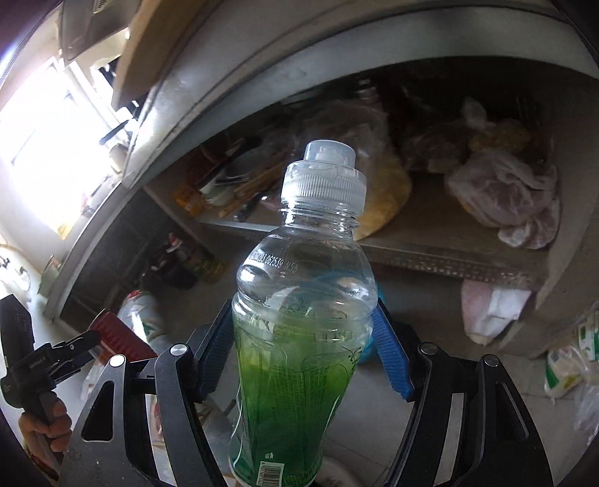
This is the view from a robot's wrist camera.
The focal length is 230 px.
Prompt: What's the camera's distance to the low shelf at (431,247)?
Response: 0.363 meters.

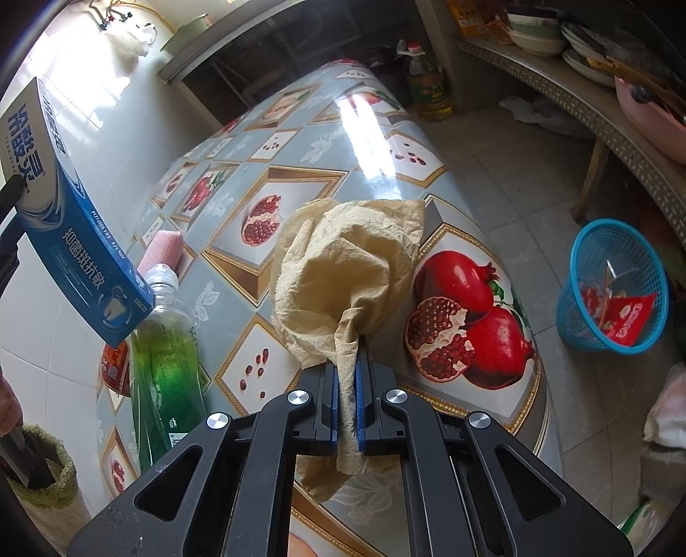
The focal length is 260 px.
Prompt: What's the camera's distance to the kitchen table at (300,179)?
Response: 0.231 meters.

